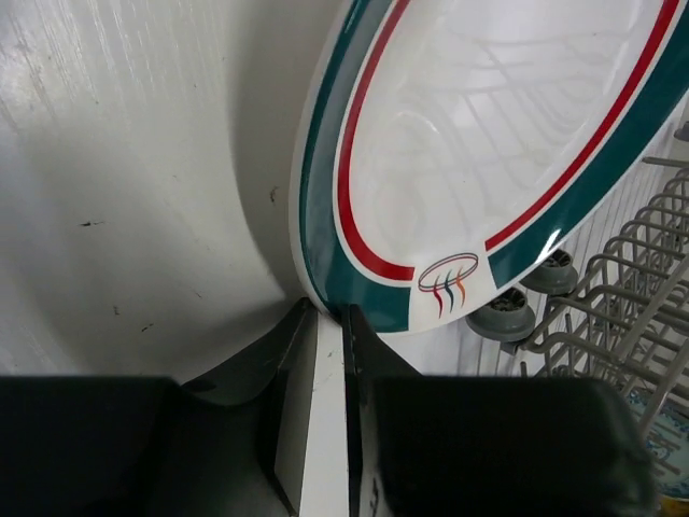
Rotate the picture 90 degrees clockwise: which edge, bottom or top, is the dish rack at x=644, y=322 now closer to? bottom
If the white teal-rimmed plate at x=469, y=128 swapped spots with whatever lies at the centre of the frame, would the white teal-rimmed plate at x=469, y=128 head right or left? left
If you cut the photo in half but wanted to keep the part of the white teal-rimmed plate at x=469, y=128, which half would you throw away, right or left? left
